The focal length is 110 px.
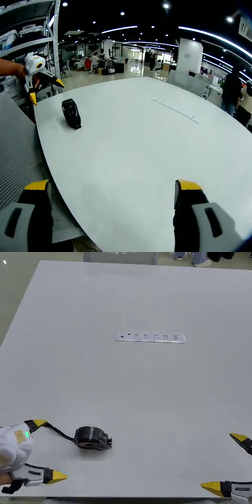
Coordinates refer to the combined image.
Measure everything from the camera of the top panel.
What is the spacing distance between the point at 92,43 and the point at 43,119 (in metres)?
6.582

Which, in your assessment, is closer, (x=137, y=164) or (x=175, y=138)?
(x=137, y=164)

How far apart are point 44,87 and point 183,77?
1499 mm

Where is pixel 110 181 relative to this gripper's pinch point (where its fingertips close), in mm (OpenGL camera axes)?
(-22, -55, -95)

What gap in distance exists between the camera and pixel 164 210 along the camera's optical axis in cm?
16.9

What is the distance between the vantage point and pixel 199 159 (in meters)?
0.284

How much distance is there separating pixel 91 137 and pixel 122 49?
6179mm

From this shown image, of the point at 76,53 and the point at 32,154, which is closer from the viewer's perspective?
the point at 32,154

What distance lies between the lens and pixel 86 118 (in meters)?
0.401

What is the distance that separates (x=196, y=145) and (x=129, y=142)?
9.57 inches

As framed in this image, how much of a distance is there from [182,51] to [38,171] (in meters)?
5.610

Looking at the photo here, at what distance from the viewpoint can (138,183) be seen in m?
0.222

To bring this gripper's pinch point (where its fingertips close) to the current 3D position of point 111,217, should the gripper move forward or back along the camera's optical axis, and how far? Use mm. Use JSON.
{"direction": "forward", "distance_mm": 31}

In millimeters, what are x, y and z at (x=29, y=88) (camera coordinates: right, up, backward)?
(-331, 138, -261)

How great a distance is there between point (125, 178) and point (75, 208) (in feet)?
0.414

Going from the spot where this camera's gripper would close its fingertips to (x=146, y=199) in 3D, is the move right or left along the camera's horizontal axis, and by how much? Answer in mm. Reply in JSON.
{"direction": "right", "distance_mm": 55}

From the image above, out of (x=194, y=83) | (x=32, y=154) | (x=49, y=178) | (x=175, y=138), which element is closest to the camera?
(x=49, y=178)

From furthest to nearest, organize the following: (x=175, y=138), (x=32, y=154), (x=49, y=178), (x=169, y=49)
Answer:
(x=169, y=49)
(x=175, y=138)
(x=32, y=154)
(x=49, y=178)

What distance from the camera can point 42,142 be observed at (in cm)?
27.9

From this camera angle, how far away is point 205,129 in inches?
16.93

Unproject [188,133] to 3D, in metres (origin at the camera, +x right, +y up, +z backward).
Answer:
(0.244, -0.027, -0.385)

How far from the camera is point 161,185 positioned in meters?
0.220

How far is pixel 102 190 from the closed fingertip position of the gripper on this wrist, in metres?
0.108

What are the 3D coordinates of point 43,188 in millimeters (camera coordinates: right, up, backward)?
(-76, -59, -70)

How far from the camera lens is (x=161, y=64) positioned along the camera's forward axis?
4786 mm

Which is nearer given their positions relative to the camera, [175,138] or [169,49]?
[175,138]

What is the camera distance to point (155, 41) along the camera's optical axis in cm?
460.2
